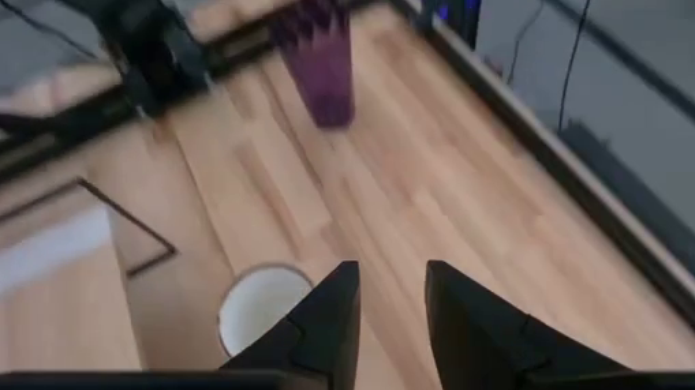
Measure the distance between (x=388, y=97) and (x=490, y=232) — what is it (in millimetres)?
246

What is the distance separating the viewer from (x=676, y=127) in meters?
1.495

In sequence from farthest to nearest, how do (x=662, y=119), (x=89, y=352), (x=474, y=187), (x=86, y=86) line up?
(x=662, y=119) → (x=86, y=86) → (x=474, y=187) → (x=89, y=352)

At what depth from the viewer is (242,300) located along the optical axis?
398 mm

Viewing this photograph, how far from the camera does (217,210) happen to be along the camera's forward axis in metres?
0.582

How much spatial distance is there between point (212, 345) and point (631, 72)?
1788mm

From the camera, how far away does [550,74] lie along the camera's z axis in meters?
1.689

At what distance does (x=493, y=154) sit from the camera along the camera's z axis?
56.5cm

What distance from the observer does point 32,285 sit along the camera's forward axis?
1.304 ft

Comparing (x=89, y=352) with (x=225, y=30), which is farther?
(x=225, y=30)

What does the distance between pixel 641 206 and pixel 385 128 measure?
586mm

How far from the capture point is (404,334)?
0.472 m

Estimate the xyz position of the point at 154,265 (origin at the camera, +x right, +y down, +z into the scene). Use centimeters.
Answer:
(-24.1, 8.9, 55.7)

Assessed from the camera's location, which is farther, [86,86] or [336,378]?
[86,86]

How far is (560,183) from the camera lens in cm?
53.0

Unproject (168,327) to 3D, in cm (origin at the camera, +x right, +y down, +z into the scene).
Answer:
(-20.7, 15.5, 51.3)

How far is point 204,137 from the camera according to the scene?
0.646m

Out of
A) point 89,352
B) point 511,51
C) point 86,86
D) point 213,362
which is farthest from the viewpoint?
point 511,51

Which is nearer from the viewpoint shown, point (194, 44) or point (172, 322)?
point (172, 322)

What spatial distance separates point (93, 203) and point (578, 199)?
635 mm

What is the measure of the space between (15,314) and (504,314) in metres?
0.452

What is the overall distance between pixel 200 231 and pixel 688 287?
0.561 m

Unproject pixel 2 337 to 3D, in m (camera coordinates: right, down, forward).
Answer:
(-0.294, 0.122, 0.377)
